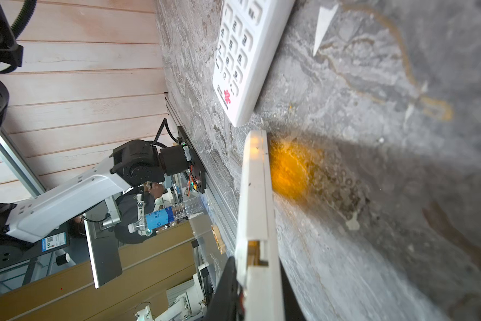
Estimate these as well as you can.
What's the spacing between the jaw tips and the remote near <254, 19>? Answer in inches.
about 4.7 inches
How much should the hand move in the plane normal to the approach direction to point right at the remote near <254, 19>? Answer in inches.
0.1 inches to the right, then 4.2 inches up
